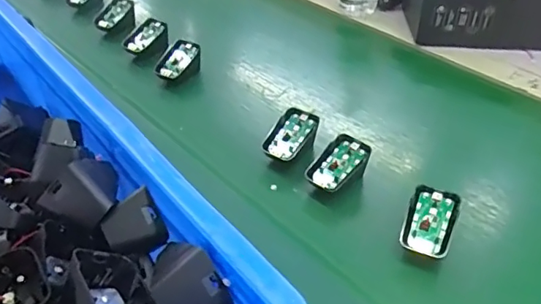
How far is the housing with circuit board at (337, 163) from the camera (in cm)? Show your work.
Endpoints: (361, 141), (319, 188)
Actual span ~ 6.9 cm
Span in the image = sqrt((361 - 319)**2 + (188 - 141)**2) = 63 px
Focal length ~ 520 px
Depth = focal length * actual span / span in the image = 520 * 6.9 / 63 = 57.0 cm
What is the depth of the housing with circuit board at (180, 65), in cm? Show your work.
Endpoints: (163, 79), (198, 44)
Actual span ~ 7.1 cm
Span in the image = sqrt((198 - 163)**2 + (79 - 44)**2) = 49 px
Depth = focal length * actual span / span in the image = 520 * 7.1 / 49 = 75.3 cm
